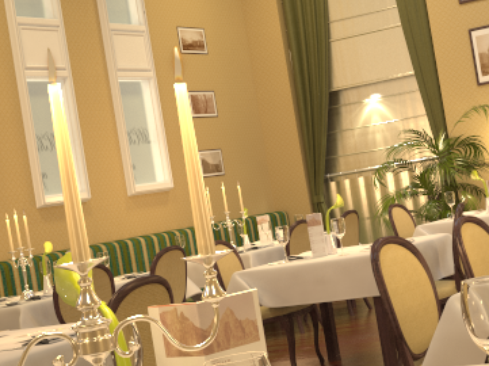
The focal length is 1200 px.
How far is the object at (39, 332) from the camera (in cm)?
491.9
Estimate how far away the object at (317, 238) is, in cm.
763.7
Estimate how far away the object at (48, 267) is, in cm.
871.7
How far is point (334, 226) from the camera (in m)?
7.662
